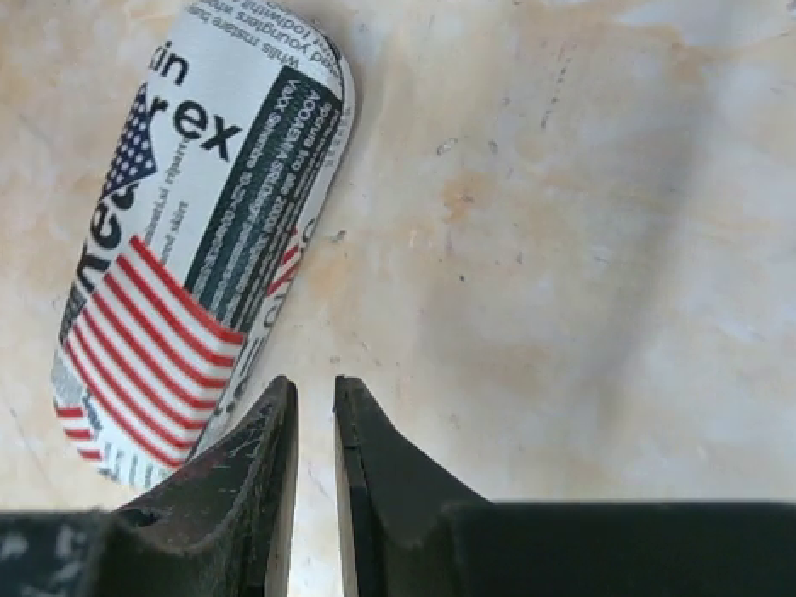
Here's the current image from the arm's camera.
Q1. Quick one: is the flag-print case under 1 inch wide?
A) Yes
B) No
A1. B

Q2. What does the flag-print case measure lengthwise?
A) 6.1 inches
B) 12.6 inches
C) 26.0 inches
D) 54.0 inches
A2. A

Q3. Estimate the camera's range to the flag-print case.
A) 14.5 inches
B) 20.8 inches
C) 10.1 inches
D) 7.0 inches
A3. D

